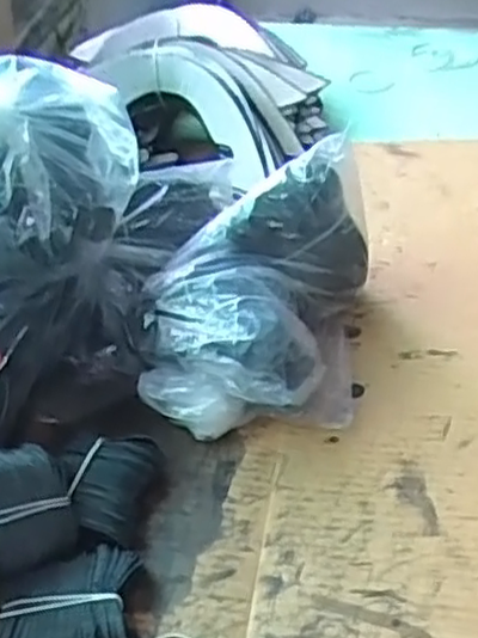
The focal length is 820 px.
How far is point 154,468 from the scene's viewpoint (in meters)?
0.583

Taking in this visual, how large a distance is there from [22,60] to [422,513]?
0.483 m

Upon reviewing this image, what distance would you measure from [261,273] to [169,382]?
108 millimetres

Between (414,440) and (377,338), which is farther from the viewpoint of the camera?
(377,338)

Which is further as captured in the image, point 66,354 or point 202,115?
point 202,115

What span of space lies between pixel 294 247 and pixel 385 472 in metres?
0.186

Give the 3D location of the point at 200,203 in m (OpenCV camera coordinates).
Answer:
(-0.033, -0.096, 0.707)

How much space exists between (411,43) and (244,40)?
0.256 metres

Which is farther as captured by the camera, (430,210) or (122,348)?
(430,210)

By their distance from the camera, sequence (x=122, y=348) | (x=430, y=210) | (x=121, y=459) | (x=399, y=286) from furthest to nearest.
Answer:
1. (x=430, y=210)
2. (x=399, y=286)
3. (x=122, y=348)
4. (x=121, y=459)

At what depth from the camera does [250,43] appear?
936 millimetres

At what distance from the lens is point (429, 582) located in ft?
1.694

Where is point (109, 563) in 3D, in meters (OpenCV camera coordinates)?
(-0.084, 0.159, 0.519)

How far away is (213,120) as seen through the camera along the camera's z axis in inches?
33.51

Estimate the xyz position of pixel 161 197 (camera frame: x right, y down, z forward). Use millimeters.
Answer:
(-64, -100, 700)

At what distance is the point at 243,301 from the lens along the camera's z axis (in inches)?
23.39

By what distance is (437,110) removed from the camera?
3.568 ft

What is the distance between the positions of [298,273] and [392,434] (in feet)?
0.477

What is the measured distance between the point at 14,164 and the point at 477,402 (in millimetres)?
376

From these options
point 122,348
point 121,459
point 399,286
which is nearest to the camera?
point 121,459

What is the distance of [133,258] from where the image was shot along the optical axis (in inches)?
26.77

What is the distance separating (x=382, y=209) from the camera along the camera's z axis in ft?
2.664

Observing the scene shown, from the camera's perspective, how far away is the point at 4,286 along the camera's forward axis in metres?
0.560
